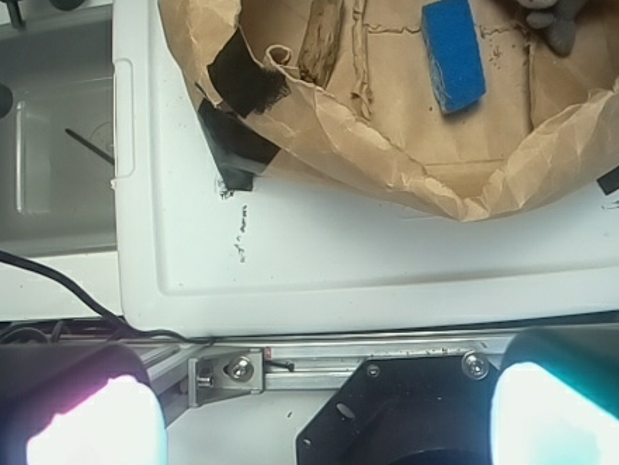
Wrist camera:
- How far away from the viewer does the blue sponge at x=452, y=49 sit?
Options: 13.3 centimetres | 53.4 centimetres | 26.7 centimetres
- 26.7 centimetres
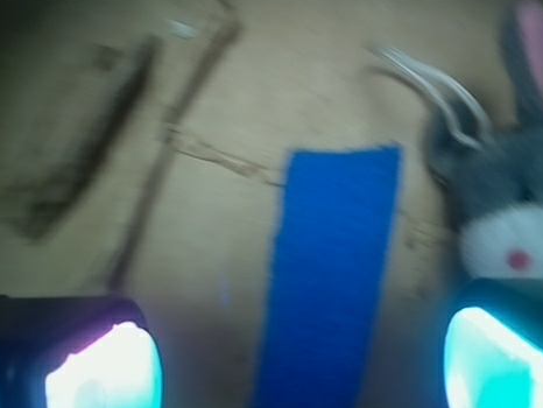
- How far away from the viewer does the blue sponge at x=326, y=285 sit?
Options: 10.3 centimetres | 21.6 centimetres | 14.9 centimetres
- 10.3 centimetres
